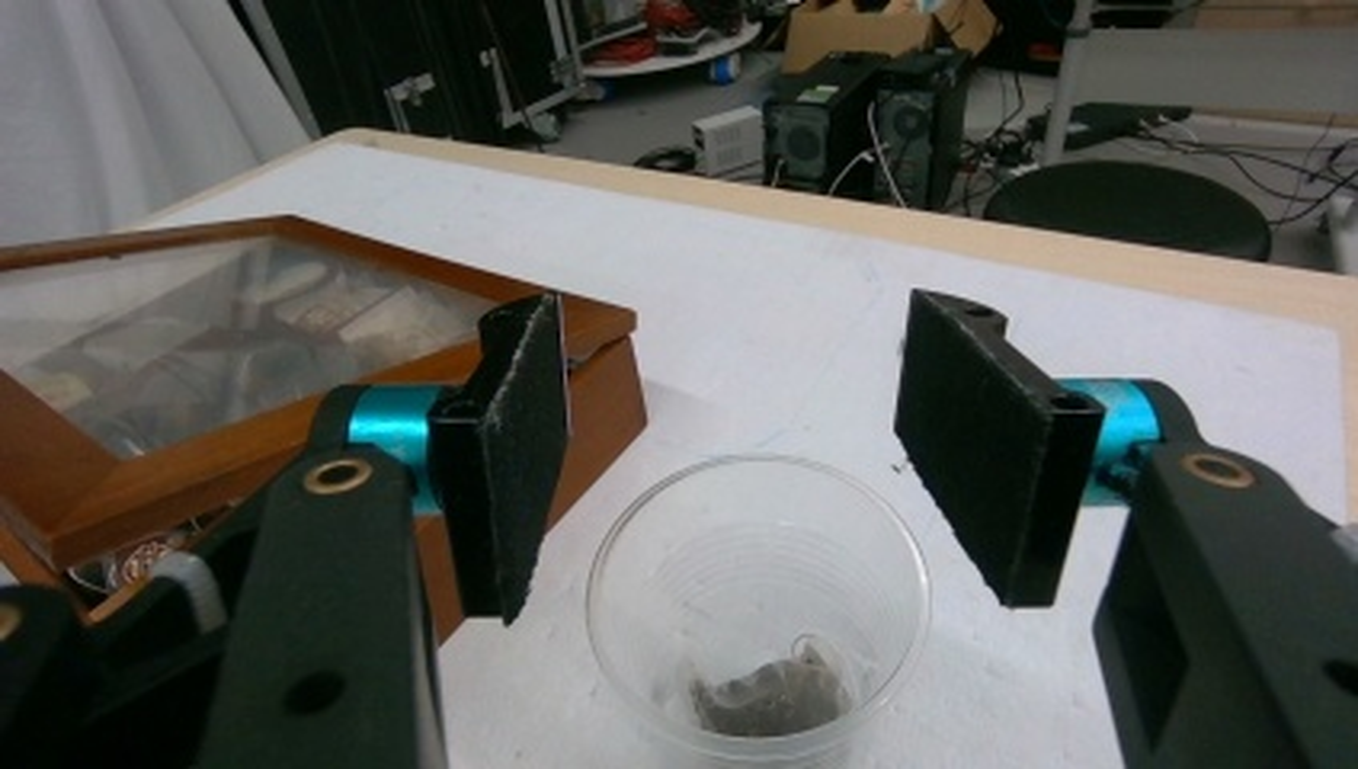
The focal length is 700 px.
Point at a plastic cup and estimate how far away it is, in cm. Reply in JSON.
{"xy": [760, 581], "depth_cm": 18.3}
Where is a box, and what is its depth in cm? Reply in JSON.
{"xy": [187, 331], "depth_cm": 33.4}
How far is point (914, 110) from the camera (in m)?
1.59
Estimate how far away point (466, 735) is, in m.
0.22
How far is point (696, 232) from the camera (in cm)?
45.6
